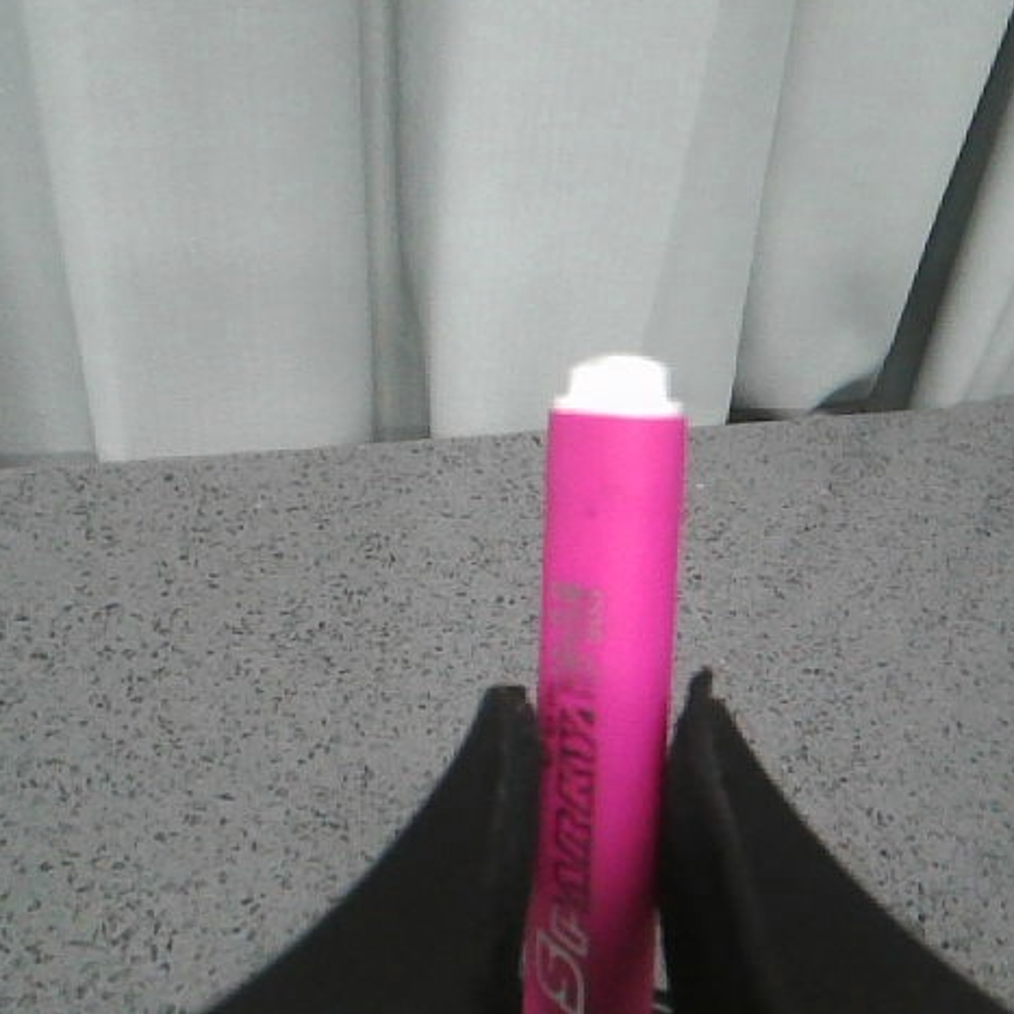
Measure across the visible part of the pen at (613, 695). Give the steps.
Physical span ≈ 1.2 cm
Edges: (539, 691), (669, 698)
Apparent span = √((669 − 539)² + (698 − 691)²) = 130 px
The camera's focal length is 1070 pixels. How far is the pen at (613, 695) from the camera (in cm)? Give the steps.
Distance from the camera = focal length × physical span / apparent span = 1070 × 1.2 / 130 = 9.9 cm
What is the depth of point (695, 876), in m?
0.09
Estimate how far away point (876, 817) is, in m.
0.31
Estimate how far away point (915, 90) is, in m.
0.38
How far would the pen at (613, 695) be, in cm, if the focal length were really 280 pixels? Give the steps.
Distance from the camera = focal length × physical span / apparent span = 280 × 1.2 / 130 = 2.6 cm
